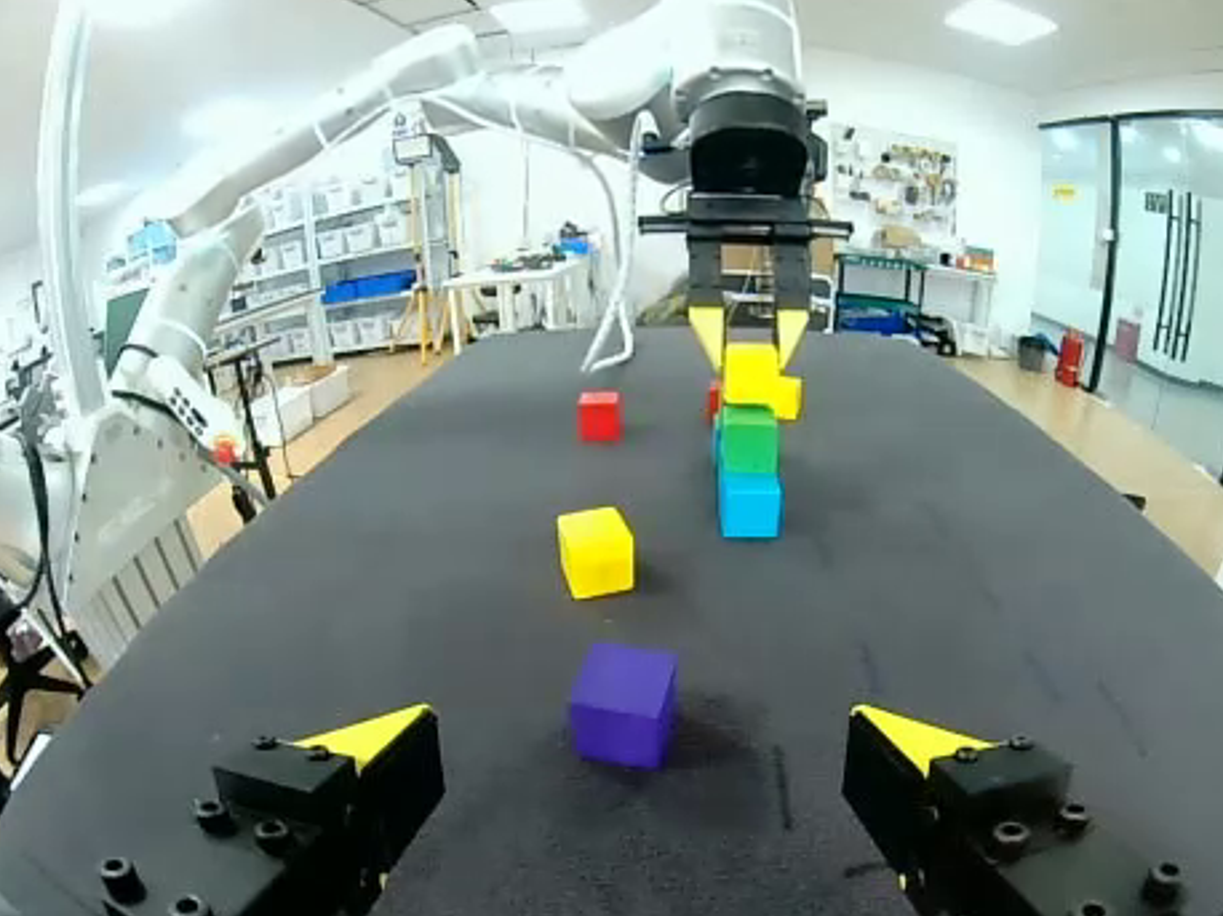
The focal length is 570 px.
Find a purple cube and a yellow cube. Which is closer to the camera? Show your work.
Purple cube: pixel (626, 684), depth ~ 17.5 cm
Yellow cube: pixel (596, 543), depth ~ 25.4 cm
Depths: 17.5 < 25.4
Answer: purple cube
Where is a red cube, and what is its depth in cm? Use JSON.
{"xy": [602, 404], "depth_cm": 42.7}
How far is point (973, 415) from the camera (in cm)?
50.1
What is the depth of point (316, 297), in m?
3.64
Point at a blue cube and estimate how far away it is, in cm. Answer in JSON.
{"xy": [749, 498], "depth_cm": 29.9}
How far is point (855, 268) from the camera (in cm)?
415.8
